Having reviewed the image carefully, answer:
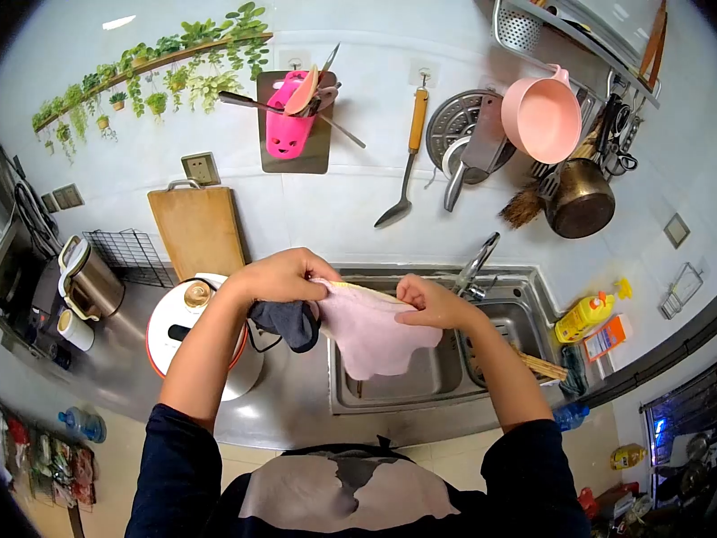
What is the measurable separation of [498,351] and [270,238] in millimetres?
615

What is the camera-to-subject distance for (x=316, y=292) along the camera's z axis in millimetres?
332

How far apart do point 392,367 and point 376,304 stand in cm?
21.2

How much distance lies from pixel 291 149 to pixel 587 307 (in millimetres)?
929

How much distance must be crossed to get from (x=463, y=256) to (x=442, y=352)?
33.1 centimetres

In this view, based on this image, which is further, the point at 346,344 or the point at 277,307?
the point at 346,344

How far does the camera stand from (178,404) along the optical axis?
0.808ft

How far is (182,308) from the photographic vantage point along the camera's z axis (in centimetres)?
49.7

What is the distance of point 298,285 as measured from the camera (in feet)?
1.048

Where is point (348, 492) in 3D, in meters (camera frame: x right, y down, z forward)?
(-0.014, 0.253, 0.236)

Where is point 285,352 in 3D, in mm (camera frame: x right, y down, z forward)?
(-215, 246, 769)

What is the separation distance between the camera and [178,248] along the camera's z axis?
647 mm

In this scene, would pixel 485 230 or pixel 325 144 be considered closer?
pixel 325 144

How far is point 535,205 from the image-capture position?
577 millimetres

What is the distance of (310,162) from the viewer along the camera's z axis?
0.561 metres

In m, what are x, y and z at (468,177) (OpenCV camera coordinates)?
(0.237, -0.198, 0.540)

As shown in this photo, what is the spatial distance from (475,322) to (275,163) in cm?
50.5

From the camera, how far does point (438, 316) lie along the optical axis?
1.301 feet

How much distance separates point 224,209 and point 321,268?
1.263 ft

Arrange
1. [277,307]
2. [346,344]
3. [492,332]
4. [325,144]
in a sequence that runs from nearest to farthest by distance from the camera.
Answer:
[277,307] < [492,332] < [346,344] < [325,144]

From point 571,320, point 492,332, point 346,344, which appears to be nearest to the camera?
point 492,332

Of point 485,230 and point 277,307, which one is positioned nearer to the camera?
point 277,307

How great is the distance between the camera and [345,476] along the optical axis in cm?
26.7
